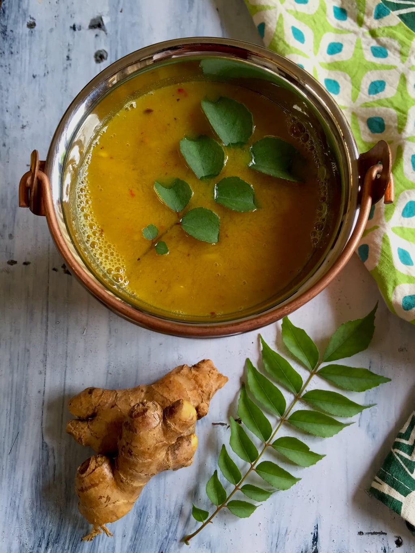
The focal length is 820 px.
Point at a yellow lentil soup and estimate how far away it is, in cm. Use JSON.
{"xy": [243, 238], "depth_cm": 42.4}
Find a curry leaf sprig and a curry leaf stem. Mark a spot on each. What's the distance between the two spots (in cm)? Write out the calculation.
Curry leaf sprig: at (287, 414), depth ≈ 47.2 cm
Curry leaf stem: at (255, 462), depth ≈ 46.4 cm
Difference across the image ≈ 3.2 cm
Depth difference = 47.2 - 46.4 = 0.8 cm
Straight-line distance = sqrt(difference across the image^2 + depth difference^2) = sqrt(3.2^2 + 0.8^2) = 3.3 cm
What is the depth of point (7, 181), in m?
0.468
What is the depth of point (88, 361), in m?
0.467
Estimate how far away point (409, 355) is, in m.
0.480
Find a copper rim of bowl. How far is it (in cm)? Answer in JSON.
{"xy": [257, 60], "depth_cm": 42.2}
